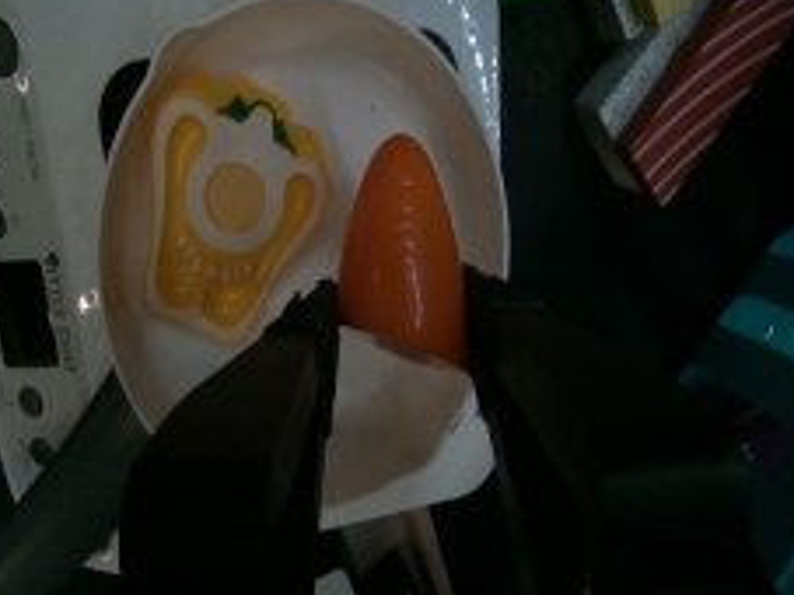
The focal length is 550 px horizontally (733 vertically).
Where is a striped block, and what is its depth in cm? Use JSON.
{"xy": [718, 64], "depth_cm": 19.3}
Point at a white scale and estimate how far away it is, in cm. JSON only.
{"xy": [22, 71], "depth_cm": 16.9}
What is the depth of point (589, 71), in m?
0.22
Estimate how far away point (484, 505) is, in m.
0.25
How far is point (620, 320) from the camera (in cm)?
24.0
